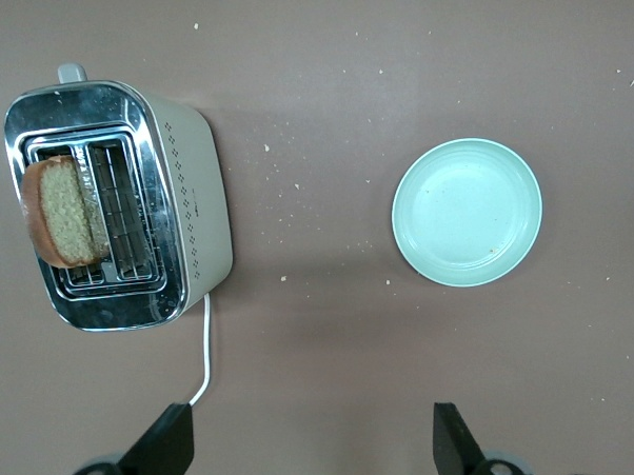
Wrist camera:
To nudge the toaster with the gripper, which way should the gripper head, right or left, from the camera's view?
Left
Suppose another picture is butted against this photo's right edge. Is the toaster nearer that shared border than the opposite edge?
No
